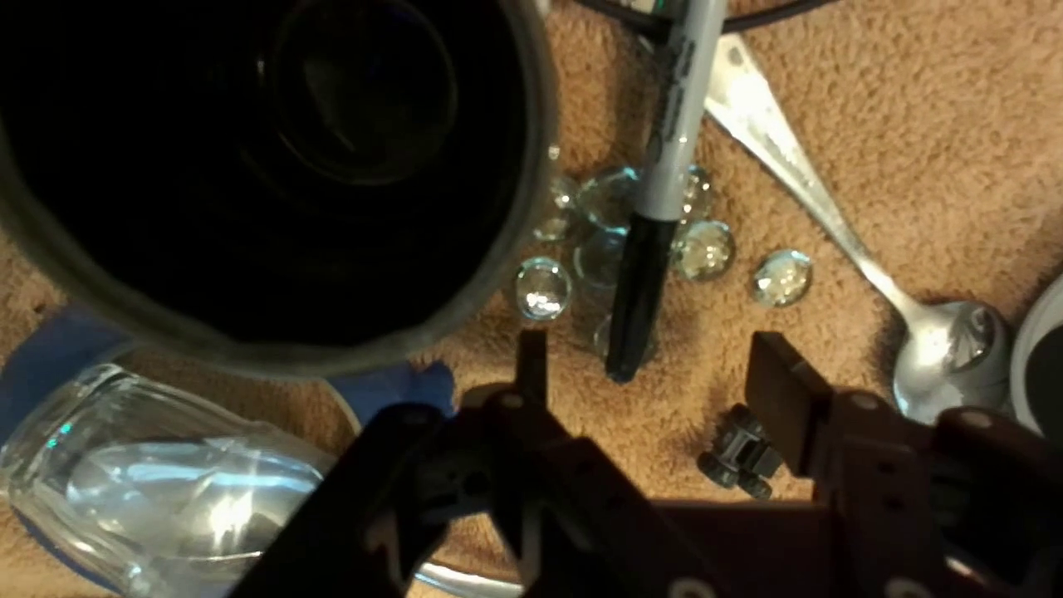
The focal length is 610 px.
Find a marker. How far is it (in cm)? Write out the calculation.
Pixel: (663, 195)
Edges: (639, 184), (683, 193)
Size in the image = sqrt((683 - 639)^2 + (193 - 184)^2) = 45 px
Physical size ≈ 1.1 cm
Depth = focal length * physical size / size in the image = 610 * 1.1 / 45 = 14.9 cm
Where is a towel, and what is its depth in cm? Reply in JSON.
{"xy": [955, 124], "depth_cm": 17.0}
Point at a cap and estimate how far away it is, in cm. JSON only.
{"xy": [641, 291], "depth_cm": 16.5}
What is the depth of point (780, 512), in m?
0.095
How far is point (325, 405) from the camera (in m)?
0.186
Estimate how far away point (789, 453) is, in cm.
14.1
